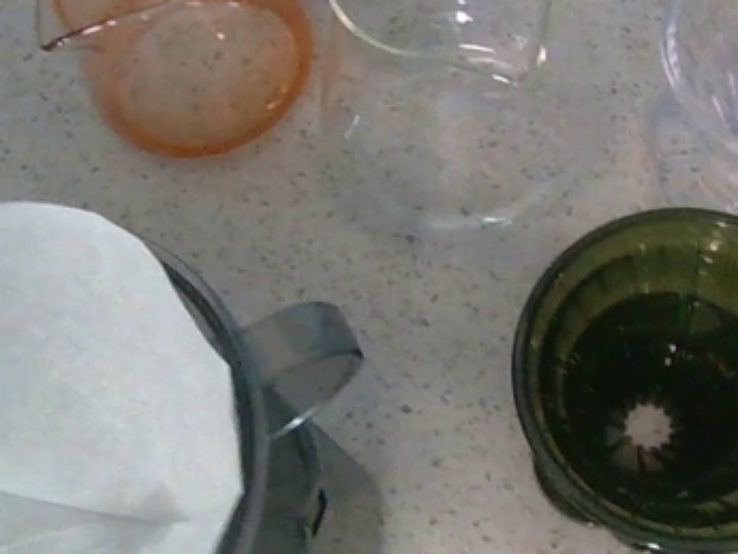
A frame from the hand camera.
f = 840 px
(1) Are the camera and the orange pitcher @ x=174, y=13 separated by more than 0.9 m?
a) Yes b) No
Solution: b)
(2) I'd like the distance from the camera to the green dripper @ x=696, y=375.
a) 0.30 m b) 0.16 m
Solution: a)
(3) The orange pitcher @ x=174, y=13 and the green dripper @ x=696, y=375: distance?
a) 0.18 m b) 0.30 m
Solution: b)
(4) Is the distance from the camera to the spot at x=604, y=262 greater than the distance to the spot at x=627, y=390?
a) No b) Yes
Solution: a)
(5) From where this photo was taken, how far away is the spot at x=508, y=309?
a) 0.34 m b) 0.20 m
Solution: a)
